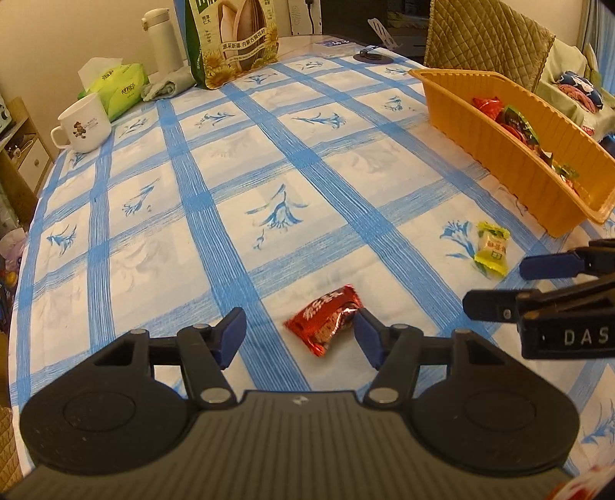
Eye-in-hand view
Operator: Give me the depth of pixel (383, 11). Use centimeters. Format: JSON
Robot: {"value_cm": 79.6}
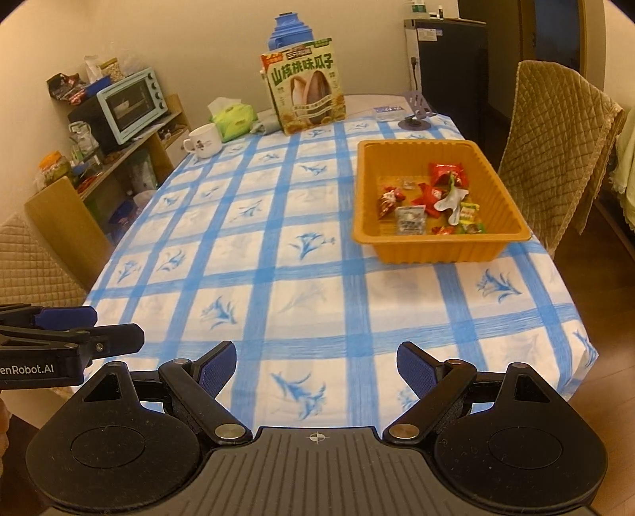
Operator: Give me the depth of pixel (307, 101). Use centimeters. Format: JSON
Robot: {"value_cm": 70.0}
